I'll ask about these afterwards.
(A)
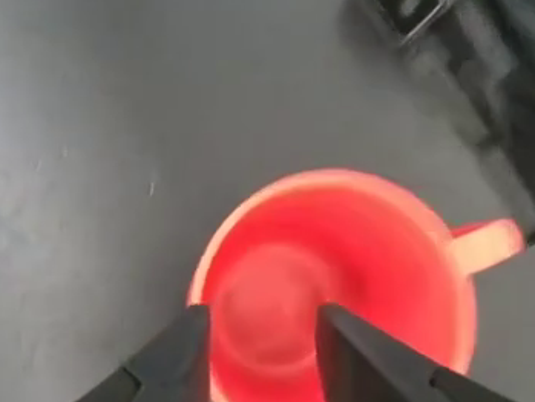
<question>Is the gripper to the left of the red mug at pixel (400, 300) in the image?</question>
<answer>yes</answer>
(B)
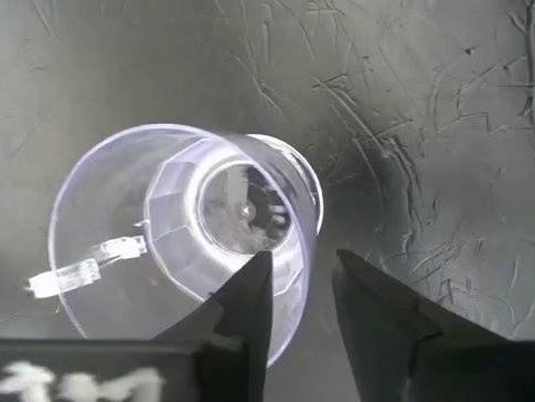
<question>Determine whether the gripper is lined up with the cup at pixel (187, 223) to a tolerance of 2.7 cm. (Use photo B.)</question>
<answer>no</answer>
